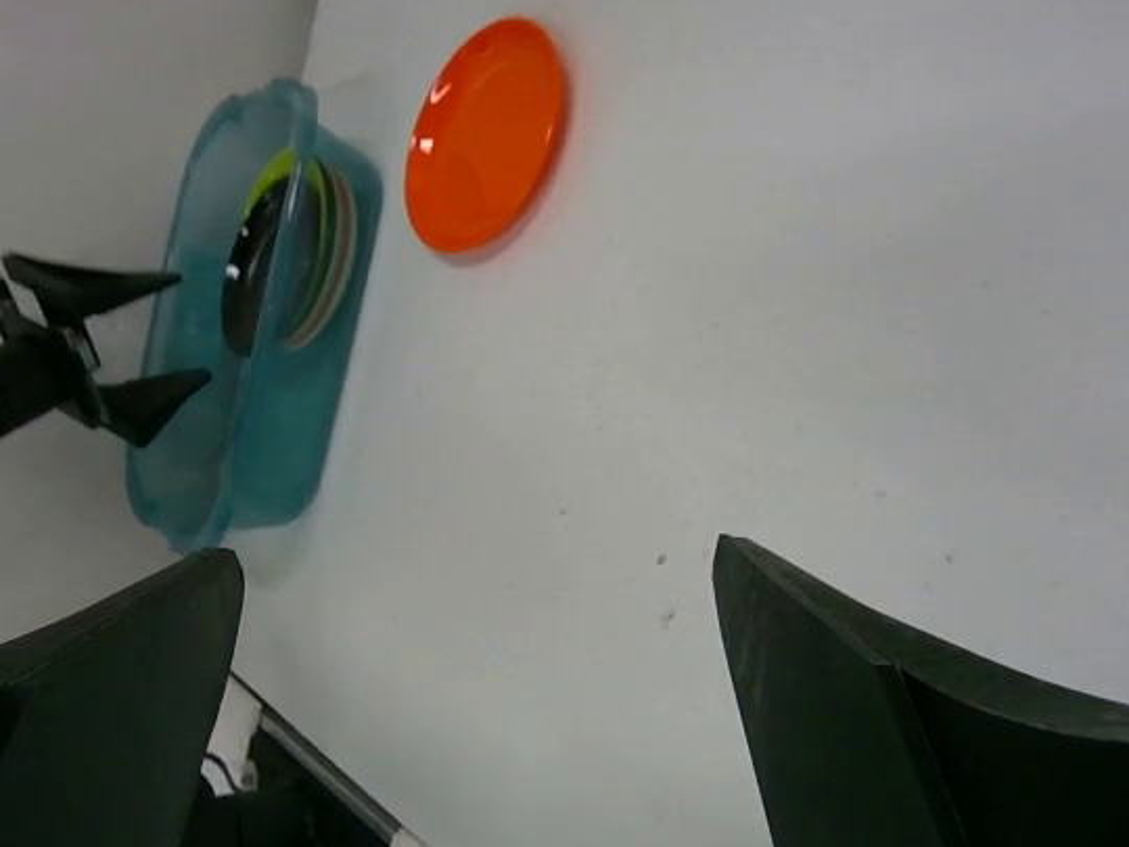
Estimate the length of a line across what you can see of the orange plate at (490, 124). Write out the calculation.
Actual size ≈ 14.8 cm
Opposite edges: (435, 249), (537, 24)
Size in pixels = sqrt((537 - 435)^2 + (249 - 24)^2) = 247 px
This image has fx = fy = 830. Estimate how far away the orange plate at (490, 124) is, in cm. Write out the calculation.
Distance from the camera = focal length * actual size / size in pixels = 830 * 14.8 / 247 = 49.7 cm
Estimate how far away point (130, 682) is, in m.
0.10
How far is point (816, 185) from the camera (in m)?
0.35
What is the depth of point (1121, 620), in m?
0.25
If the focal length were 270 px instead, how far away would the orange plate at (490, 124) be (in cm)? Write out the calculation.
Distance from the camera = focal length * actual size / size in pixels = 270 * 14.8 / 247 = 16.2 cm
